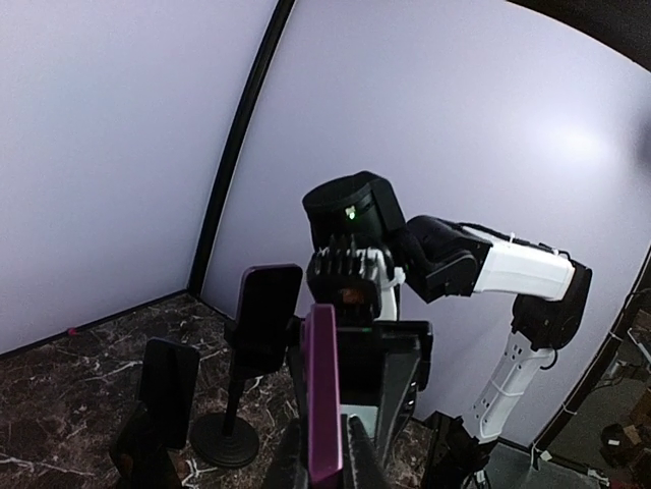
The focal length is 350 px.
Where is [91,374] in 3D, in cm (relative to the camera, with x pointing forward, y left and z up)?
(49.8, 39.8, -22.5)

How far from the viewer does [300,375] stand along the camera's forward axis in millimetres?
197

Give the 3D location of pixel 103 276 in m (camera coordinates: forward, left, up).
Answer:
(0.640, 0.451, -0.064)

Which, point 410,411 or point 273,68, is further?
point 273,68

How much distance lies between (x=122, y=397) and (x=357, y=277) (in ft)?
1.720

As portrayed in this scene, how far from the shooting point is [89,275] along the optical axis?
0.602 meters

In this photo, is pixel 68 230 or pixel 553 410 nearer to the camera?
pixel 68 230

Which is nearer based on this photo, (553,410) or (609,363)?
(609,363)

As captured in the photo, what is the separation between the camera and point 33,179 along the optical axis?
0.421 meters

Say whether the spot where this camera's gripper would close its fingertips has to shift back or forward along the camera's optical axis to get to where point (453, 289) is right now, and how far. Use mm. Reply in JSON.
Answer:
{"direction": "forward", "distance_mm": 195}

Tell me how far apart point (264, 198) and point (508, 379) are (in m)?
0.673

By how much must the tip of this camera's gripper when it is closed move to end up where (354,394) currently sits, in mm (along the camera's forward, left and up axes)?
(144, -24, -53)

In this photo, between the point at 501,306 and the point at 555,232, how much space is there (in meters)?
0.195

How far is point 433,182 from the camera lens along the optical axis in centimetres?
69.9

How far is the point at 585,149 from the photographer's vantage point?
55.5cm

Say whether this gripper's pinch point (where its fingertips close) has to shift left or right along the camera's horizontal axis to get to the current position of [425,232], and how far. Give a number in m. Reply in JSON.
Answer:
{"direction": "right", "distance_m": 0.098}

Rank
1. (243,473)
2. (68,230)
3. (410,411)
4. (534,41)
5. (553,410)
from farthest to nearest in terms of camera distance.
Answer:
(553,410)
(534,41)
(68,230)
(243,473)
(410,411)

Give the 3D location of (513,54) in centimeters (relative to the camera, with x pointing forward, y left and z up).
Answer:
(58.4, -41.6, 40.6)

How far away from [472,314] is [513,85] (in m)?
0.499

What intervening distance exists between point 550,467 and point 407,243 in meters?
0.816

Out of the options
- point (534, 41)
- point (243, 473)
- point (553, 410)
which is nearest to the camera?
point (243, 473)

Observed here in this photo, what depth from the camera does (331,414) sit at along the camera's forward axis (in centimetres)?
7.9

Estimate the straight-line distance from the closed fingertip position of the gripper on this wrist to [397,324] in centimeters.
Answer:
14.3

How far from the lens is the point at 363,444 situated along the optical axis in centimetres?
7.4

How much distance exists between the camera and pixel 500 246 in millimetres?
310

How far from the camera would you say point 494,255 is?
304mm

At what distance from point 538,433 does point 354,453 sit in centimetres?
89.6
